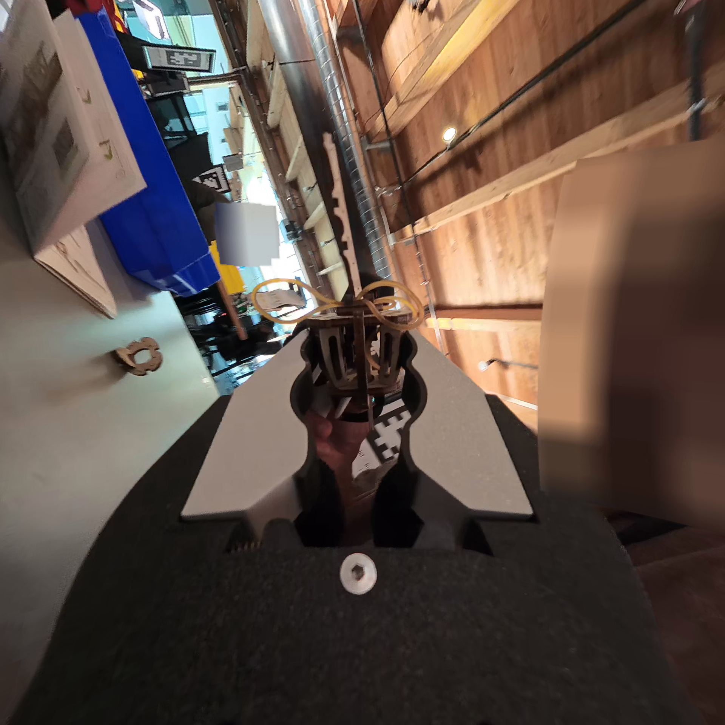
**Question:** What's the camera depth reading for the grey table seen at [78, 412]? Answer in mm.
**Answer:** 175mm

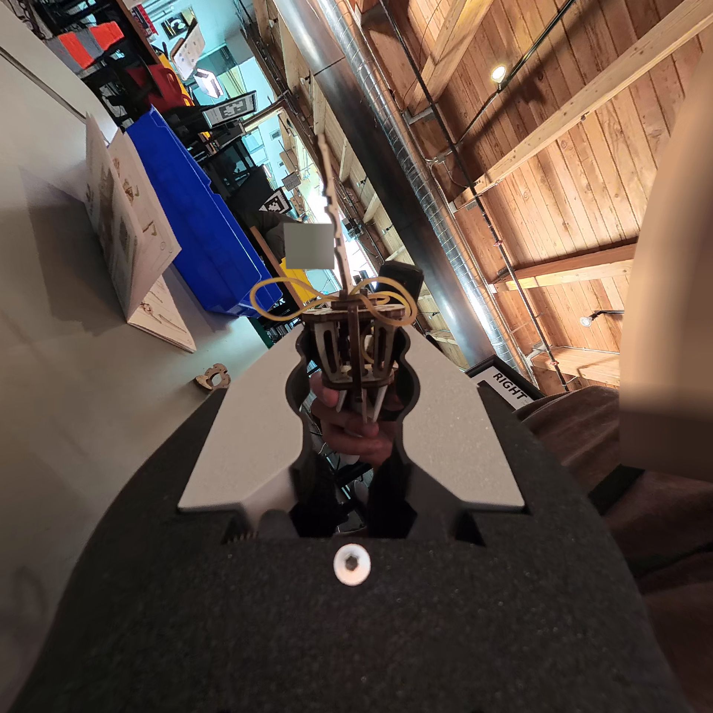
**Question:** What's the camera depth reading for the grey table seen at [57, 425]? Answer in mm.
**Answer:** 155mm

